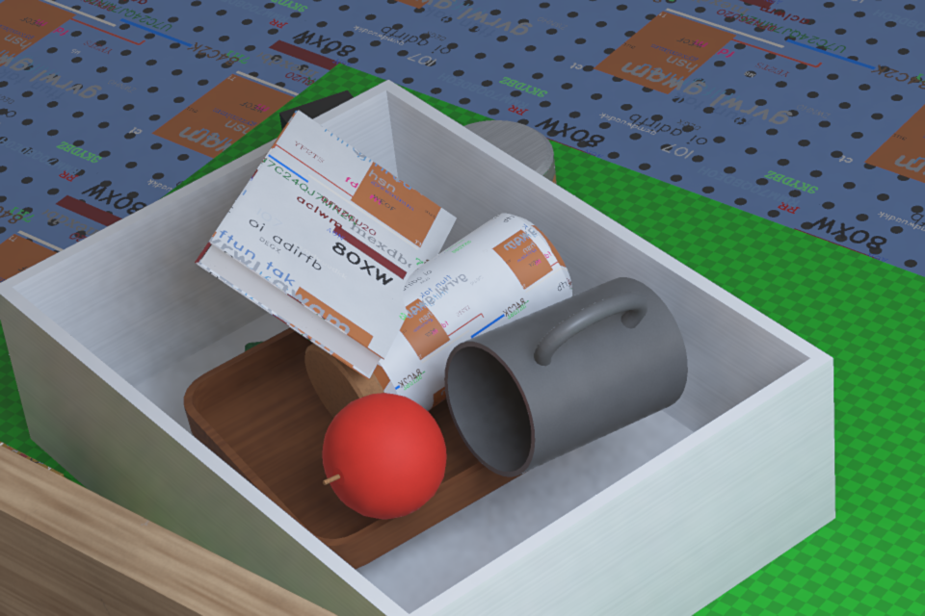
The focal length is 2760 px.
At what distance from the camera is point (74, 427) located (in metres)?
1.64

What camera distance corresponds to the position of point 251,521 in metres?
1.48

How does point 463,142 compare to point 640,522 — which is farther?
point 463,142

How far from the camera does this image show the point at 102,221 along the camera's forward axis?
319.3 cm

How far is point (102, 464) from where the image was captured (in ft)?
5.35

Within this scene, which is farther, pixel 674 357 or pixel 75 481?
pixel 75 481

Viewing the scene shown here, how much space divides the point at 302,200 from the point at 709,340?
251 millimetres

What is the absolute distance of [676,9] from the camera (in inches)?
135.15

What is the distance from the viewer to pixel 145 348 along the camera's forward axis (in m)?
1.73

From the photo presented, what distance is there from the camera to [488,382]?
1564 mm

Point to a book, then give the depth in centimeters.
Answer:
(327, 243), 159.6 centimeters

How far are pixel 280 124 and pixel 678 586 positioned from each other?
22.81 inches

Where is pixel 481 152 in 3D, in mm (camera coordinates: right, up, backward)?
(12, 96, -1705)

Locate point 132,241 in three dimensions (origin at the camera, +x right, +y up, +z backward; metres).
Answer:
(-0.201, 0.041, -1.684)

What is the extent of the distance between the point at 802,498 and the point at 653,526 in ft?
0.40

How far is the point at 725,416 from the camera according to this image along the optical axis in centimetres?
148.8

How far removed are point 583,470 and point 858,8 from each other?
186.4cm
